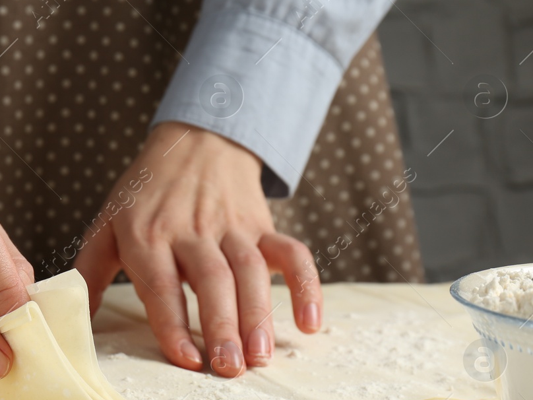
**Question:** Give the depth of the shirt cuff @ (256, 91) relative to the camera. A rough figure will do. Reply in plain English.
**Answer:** Measured from the camera, the shirt cuff @ (256, 91) is 31 inches away.

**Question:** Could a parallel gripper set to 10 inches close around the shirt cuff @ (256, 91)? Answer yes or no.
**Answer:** Yes

